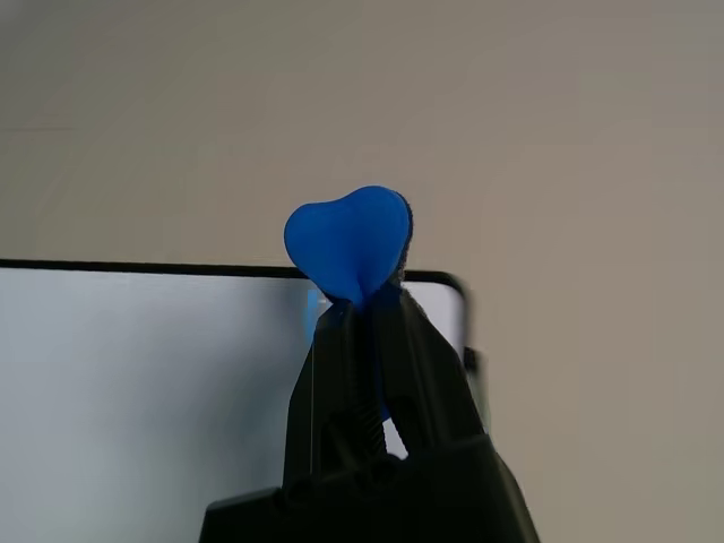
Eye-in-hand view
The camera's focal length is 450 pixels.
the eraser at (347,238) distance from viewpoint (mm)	130
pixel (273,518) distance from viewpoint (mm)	65
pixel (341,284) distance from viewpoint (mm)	126
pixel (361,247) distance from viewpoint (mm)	128
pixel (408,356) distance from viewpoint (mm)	91
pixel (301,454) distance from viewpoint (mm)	84
